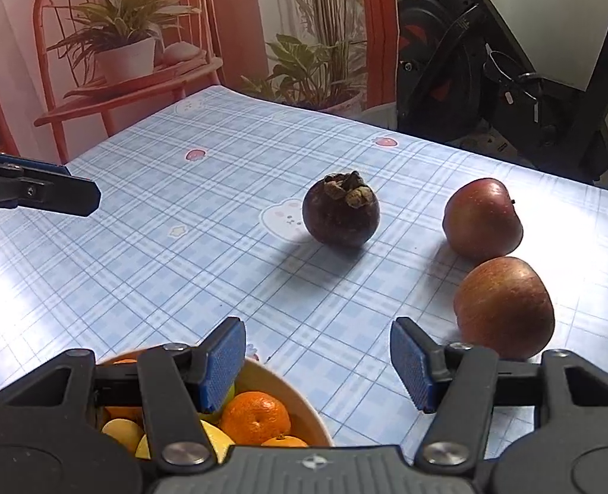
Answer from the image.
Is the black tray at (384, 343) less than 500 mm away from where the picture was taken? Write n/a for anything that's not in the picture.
n/a
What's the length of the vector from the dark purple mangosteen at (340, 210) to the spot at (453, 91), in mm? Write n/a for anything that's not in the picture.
1008 mm
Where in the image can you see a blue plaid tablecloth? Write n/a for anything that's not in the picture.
(175, 253)
